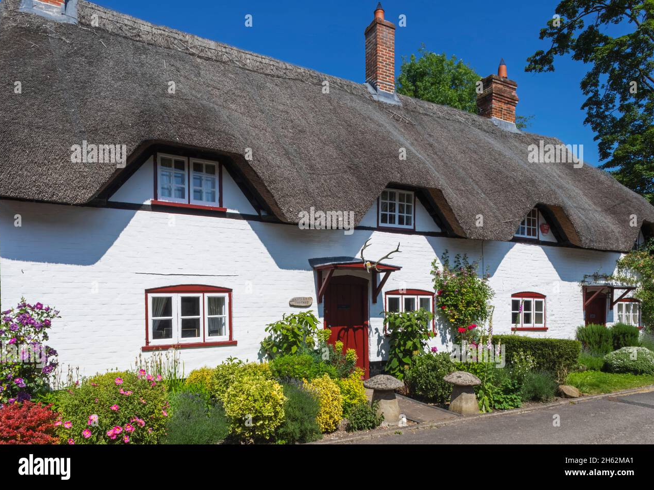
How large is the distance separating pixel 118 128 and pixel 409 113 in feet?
30.1

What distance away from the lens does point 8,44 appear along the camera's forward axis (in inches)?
341

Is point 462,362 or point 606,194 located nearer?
point 462,362

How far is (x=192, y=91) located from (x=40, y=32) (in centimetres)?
291

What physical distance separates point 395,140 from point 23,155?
7.38 m

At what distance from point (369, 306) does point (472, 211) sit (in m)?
3.18

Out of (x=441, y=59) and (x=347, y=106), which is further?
(x=441, y=59)

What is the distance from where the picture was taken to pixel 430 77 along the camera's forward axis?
27.8 metres

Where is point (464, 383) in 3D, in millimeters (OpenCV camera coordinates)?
(2338, 2350, 8668)

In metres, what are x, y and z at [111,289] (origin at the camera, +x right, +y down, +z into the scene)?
(-3.37, 0.69, 7.99)

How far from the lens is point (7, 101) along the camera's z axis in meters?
7.56

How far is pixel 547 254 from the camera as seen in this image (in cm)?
1402

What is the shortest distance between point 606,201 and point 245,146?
1210 cm

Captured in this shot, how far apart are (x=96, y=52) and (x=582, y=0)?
63.5 ft

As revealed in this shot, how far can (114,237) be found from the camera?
8042 millimetres

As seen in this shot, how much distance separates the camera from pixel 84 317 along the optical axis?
7745mm

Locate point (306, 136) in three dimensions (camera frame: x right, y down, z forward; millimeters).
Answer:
(-412, -2237, 10546)

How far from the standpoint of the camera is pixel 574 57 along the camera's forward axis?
21.0 meters

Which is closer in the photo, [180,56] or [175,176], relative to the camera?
[175,176]

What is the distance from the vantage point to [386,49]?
15151 millimetres

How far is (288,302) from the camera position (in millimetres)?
9772
